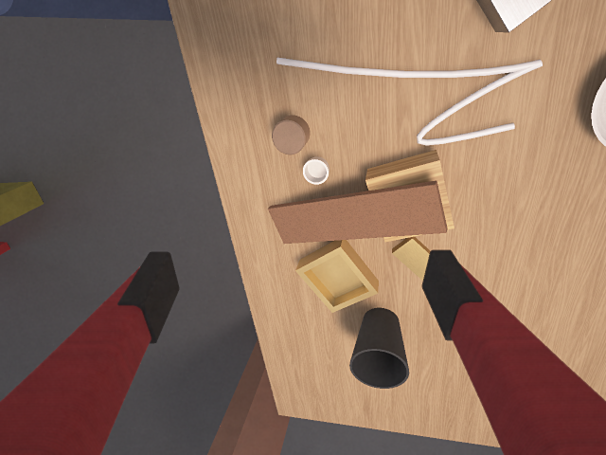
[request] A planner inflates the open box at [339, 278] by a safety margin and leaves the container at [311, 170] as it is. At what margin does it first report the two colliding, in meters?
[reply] 0.08
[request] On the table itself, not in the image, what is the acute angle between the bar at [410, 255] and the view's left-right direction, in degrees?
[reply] 40
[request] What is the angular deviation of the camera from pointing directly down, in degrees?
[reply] 33
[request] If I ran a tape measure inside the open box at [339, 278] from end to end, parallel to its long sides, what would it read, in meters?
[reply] 0.07
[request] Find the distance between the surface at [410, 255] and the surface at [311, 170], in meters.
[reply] 0.16
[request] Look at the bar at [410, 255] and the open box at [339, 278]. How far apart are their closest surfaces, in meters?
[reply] 0.04
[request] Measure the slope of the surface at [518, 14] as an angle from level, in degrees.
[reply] 0
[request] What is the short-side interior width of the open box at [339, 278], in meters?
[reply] 0.06
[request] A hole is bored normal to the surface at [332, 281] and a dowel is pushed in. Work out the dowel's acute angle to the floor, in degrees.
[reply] 90
